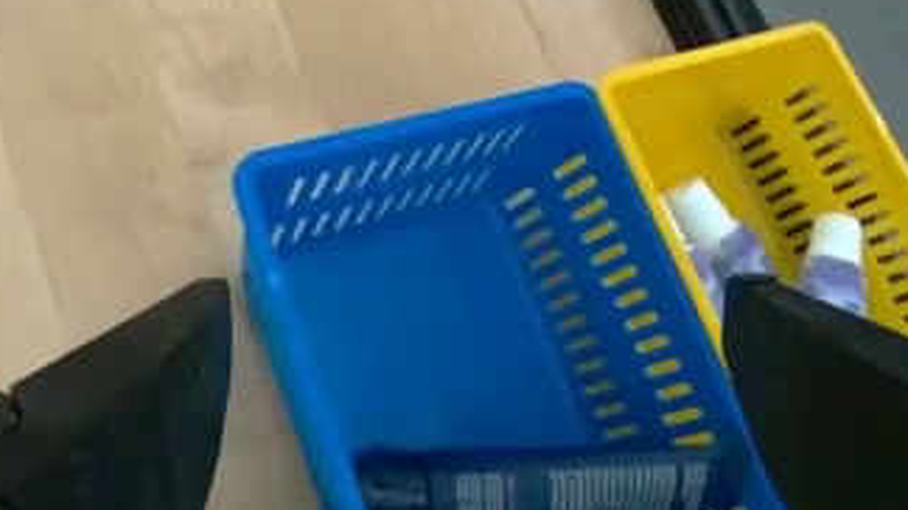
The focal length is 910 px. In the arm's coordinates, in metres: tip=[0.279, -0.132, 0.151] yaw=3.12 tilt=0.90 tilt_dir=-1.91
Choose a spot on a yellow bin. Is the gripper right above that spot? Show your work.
Yellow bin: at (889, 183)
Where the gripper would land: (218, 482)
Offset right in the picture ≈ 0.206 m
Offset up in the picture ≈ 0.098 m
Picture right, in the arm's axes = (cos(yaw), sin(yaw)) = (cos(3.12), sin(3.12)) = (-1.000, 0.022)
Picture up, in the arm's axes = (-sin(yaw), cos(yaw)) = (-0.022, -1.000)
Move = offset right × picture right + offset up × picture up = 0.206 × (-1.000, 0.022) + 0.098 × (-0.022, -1.000) = (-0.208, -0.093) m
New position = tip + move = (0.279, -0.132) + (-0.208, -0.093) = (0.071, -0.225) m
Length of the move = √((-0.208)² + (-0.093)²) = 0.228 m
Lined up (within 0.02 m)? 0.228 ≥ 0.02, so no
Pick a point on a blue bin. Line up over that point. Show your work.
Blue bin: at (441, 309)
Where the gripper would land: (218, 482)
Offset right in the picture ≈ 0.063 m
Offset up in the picture ≈ 0.053 m
Picture right, in the arm's axes = (cos(yaw), sin(yaw)) = (cos(3.12), sin(3.12)) = (-1.000, 0.022)
Picture up, in the arm's axes = (-sin(yaw), cos(yaw)) = (-0.022, -1.000)
Move = offset right × picture right + offset up × picture up = 0.063 × (-1.000, 0.022) + 0.053 × (-0.022, -1.000) = (-0.064, -0.052) m
New position = tip + move = (0.279, -0.132) + (-0.064, -0.052) = (0.215, -0.184) m
Length of the move = √((-0.064)² + (-0.052)²) = 0.082 m
Lined up to begin with (within 0.02 m)? 0.082 ≥ 0.02, so no
